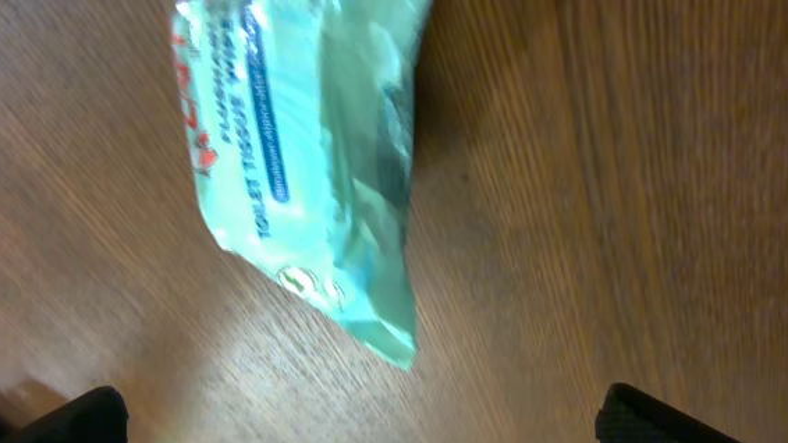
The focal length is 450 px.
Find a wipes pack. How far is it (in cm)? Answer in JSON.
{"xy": [295, 67], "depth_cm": 10.3}
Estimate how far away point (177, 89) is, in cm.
15.0
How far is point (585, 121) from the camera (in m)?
0.152
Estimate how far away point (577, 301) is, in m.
0.192
